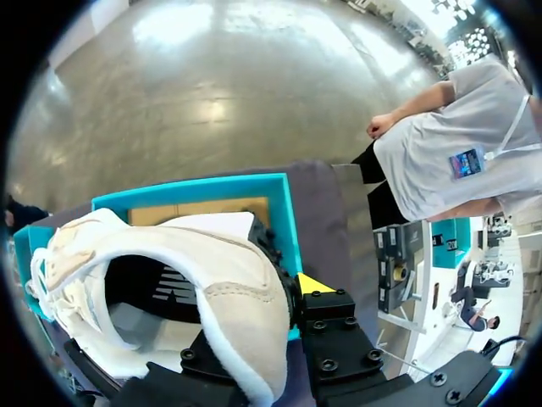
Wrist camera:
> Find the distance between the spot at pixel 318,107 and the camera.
58.5 in.
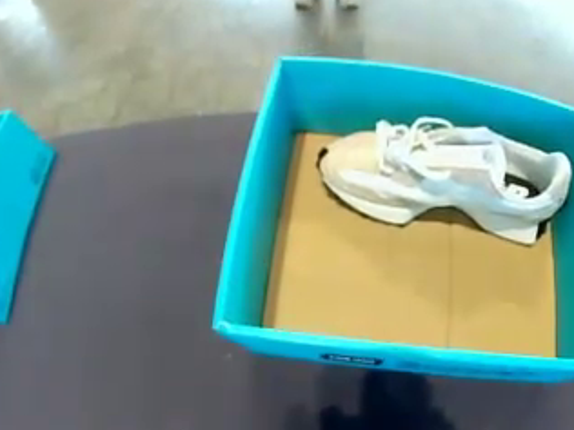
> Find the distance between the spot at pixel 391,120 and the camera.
18.0 in.
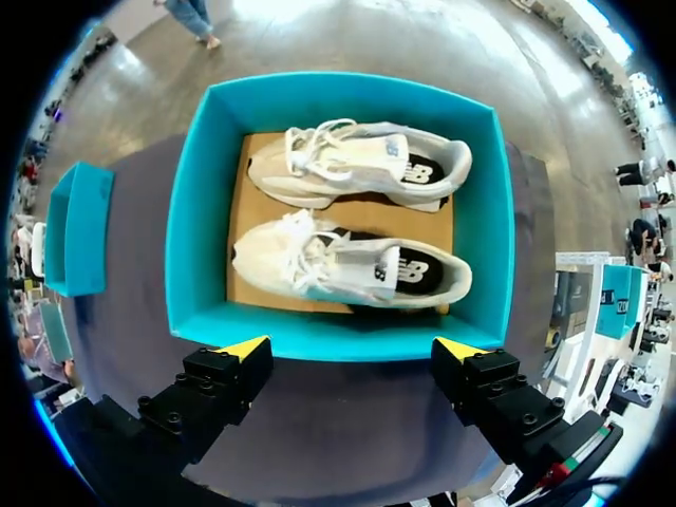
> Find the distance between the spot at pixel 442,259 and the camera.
9.4 in.
